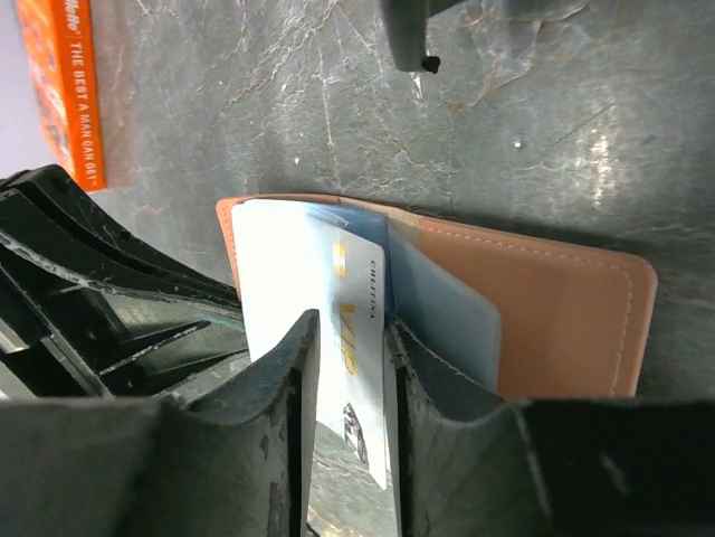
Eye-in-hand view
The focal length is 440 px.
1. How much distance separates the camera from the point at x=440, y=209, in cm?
Approximately 12.8 centimeters
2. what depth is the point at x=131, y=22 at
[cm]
Approximately 25.6 centimeters
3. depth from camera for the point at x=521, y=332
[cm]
Approximately 11.3 centimeters
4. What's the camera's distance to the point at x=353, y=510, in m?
Approximately 0.220 meters
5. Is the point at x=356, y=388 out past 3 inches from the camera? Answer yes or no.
Yes
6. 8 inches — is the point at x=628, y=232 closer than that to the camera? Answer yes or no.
Yes
